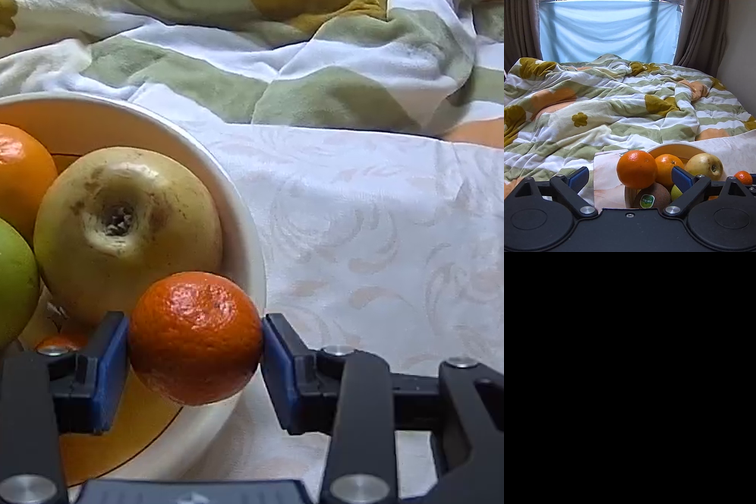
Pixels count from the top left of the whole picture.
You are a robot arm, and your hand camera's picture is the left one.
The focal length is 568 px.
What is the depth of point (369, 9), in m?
0.553
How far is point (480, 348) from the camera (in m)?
0.213
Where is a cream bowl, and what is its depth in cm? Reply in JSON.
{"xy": [245, 227], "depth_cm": 21.5}
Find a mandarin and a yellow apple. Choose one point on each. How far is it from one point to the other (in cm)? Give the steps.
Mandarin: pixel (195, 337), depth ≈ 12.4 cm
Yellow apple: pixel (128, 231), depth ≈ 18.9 cm
Offset across the image ≈ 2.9 cm
Depth offset = 18.9 - 12.4 = 6.5 cm
Distance = √(offset across the image² + depth offset²) = √(2.9² + 6.5²) = 7.1 cm
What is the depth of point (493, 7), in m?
0.629
